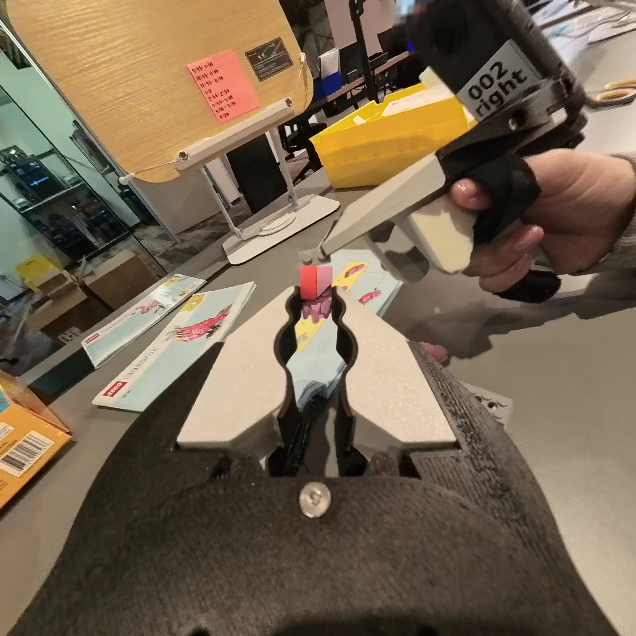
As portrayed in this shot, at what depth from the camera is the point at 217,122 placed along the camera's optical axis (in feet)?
1.322

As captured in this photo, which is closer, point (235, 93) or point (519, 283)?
point (519, 283)

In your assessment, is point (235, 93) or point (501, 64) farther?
point (235, 93)

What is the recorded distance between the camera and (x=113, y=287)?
2373 millimetres

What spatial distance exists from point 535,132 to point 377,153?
1.196 ft

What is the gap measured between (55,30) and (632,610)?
0.653m

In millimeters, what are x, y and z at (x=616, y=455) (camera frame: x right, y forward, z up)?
(140, 125, -64)

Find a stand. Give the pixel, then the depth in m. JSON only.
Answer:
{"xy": [155, 86], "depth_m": 0.365}

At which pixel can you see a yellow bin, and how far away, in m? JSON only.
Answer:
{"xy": [389, 141], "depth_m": 0.414}

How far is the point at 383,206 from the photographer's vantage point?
0.408ft

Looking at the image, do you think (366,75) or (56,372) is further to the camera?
(366,75)

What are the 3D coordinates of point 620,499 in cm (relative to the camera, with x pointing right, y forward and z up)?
(13.0, 11.5, -7.8)

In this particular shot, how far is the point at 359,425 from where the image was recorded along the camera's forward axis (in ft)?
0.227

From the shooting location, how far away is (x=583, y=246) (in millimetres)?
164

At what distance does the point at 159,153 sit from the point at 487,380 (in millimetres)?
478

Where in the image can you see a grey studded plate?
(492, 403)

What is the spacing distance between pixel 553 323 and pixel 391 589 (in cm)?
20.9

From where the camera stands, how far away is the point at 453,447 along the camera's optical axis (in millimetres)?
64

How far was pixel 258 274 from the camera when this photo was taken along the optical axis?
1.325 feet

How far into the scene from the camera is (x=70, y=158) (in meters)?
4.614
